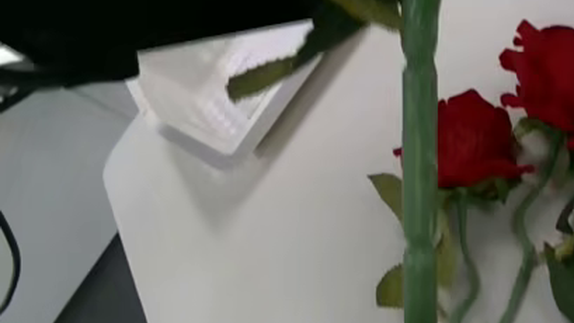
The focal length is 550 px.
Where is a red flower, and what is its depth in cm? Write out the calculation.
Pixel: (560, 77)
Endpoints: (558, 129), (570, 28)
Size in the image = √((570 - 558)² + (129 - 28)²) = 102 px
True size ≈ 6.1 cm
Distance = focal length × true size / size in the image = 550 × 6.1 / 102 = 32.9 cm
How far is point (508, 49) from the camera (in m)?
0.365
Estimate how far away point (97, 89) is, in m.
2.267
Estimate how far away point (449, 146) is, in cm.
36.0
